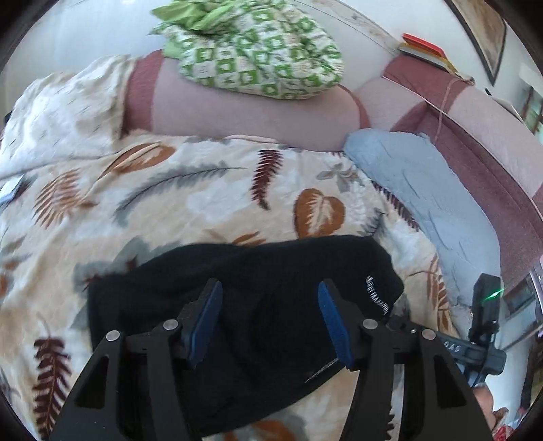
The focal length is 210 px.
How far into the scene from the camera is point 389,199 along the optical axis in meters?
0.440

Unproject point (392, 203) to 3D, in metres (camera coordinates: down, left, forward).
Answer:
(-0.060, -0.287, 0.432)

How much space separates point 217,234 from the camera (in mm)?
283

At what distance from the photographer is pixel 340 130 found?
582 millimetres

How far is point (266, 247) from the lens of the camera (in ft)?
0.735

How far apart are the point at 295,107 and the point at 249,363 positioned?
22.36 inches

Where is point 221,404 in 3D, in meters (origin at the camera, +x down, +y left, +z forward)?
(0.152, 0.042, 0.129)

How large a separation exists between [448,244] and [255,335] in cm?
43.0

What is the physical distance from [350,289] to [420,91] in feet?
2.797

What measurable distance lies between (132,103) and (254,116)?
1.046 feet

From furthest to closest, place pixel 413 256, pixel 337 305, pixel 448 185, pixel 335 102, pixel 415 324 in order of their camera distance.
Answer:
1. pixel 335 102
2. pixel 448 185
3. pixel 413 256
4. pixel 415 324
5. pixel 337 305

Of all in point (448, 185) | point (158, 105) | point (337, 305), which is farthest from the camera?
point (448, 185)

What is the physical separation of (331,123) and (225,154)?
0.351 m

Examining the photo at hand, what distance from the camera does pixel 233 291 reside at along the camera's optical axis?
0.184 meters

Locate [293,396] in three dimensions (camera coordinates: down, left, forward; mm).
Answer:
(165, -22, 156)

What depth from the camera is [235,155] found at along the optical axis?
435 mm

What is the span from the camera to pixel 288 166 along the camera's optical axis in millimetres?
463

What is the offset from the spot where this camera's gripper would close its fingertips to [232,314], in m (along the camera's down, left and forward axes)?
(0.041, 0.034, 0.041)

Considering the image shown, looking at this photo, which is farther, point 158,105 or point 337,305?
point 158,105

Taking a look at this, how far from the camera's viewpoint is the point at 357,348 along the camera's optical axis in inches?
2.51

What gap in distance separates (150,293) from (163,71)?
507 mm

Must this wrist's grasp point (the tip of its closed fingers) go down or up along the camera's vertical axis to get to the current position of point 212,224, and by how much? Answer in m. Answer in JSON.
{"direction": "up", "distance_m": 0.040}

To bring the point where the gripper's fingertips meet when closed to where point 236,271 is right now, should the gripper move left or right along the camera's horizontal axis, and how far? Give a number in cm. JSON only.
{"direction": "left", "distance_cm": 3.3}

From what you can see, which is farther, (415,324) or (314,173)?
(314,173)

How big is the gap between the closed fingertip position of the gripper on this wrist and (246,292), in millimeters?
66

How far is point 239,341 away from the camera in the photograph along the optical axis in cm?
16.3

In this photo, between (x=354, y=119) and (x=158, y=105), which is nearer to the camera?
(x=158, y=105)
